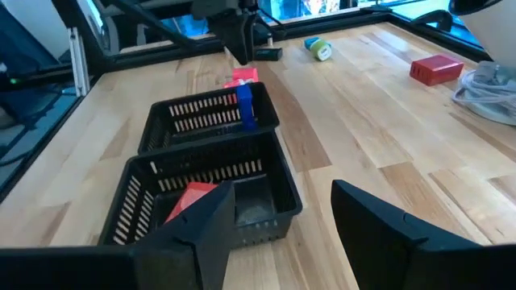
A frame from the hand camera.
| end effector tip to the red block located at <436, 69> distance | 39.3 cm |
